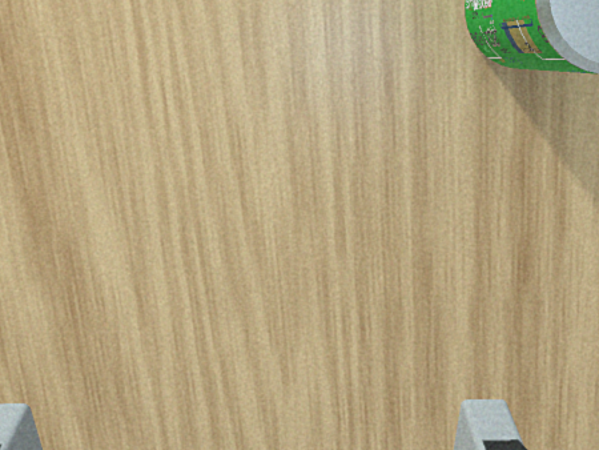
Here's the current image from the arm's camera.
(1) Say which is more distant from the camera: the can at [551, 15] or the surface at [386, 77].
(A) the can at [551, 15] (B) the surface at [386, 77]
Solution: (B)
(2) The surface at [131, 293] is how far from the camera?
(A) 40.4 centimeters (B) 22.1 centimeters
Solution: (A)
(3) What's the distance to the surface at [252, 187] from the camera position?
(A) 26.0 centimeters (B) 38.8 centimeters
Solution: (B)
(4) Estimate how far from the lens the surface at [321, 143] is.
(A) 7.2 centimeters (B) 21.9 centimeters (C) 38.2 centimeters (D) 12.5 centimeters
Solution: (C)
(5) how far away is the surface at [426, 305] from the camera in this shot
(A) 41.4 centimeters (B) 76.5 centimeters
Solution: (A)
(6) What distance separates the surface at [426, 305] from the can at [551, 15]?
(A) 79.2 centimeters (B) 50.9 centimeters (C) 32.7 centimeters (D) 21.0 centimeters
Solution: (D)
(7) Compute the depth of the surface at [535, 76] in camera coordinates.
(A) 67.2 centimeters (B) 37.7 centimeters
Solution: (B)
